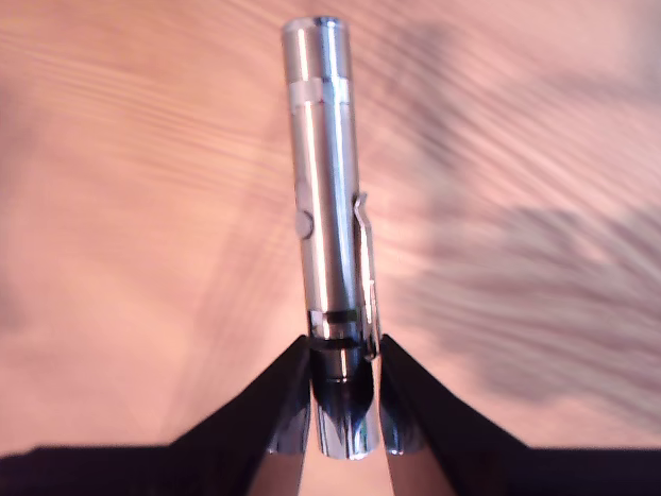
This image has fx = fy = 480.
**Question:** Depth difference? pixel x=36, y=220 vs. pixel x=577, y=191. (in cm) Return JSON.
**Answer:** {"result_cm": 8.7}

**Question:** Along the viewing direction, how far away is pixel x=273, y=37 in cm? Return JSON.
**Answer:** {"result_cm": 16.7}

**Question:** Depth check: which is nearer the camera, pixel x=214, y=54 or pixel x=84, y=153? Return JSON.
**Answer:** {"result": "pixel x=214, y=54"}

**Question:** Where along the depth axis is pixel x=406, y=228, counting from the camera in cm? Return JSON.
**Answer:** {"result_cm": 16.3}

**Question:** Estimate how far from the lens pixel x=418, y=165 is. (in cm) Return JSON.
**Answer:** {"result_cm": 15.7}

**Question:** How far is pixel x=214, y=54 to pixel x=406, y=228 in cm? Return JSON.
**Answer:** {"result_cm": 9.4}

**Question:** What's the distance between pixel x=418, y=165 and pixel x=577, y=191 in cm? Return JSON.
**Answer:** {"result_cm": 4.8}

